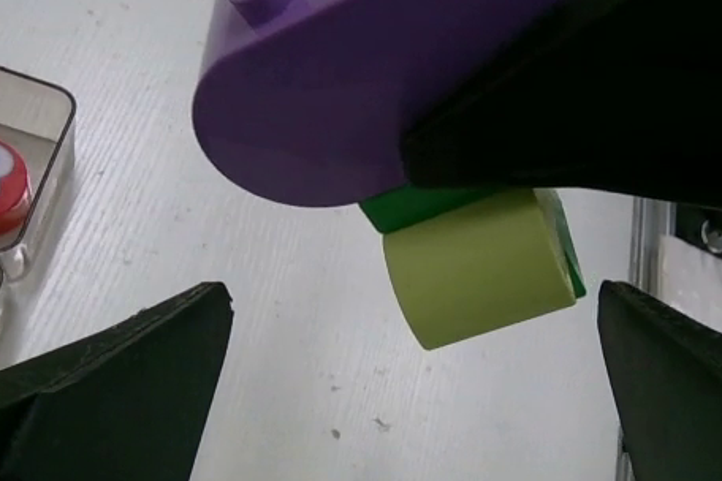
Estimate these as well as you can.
Input: Tell me the distance from the camera to the purple lego. Use cm. Round it.
Output: Approximately 8cm.
